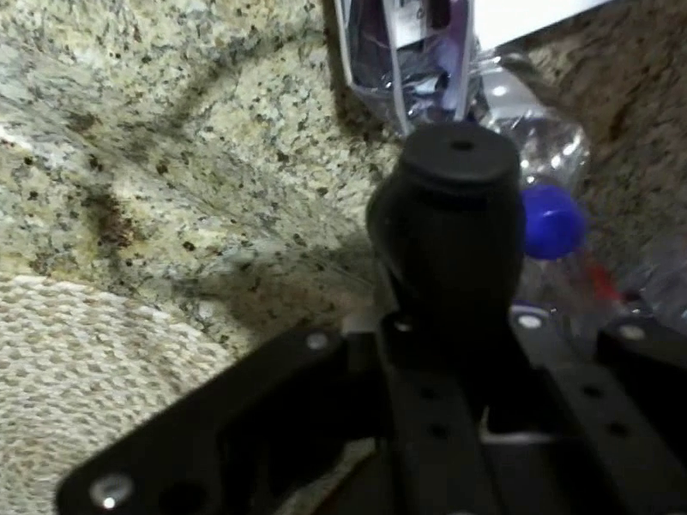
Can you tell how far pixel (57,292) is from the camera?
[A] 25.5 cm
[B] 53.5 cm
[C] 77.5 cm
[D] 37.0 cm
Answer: D
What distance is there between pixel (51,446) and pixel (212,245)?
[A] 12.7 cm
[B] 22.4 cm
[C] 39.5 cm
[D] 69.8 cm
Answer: B
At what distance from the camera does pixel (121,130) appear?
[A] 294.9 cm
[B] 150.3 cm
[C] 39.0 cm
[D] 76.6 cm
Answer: C
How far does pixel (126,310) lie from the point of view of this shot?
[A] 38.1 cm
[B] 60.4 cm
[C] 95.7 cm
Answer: A
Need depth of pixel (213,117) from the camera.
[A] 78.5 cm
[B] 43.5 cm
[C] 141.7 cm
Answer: B
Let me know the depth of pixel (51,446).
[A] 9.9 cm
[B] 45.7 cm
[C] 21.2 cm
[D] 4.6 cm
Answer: B
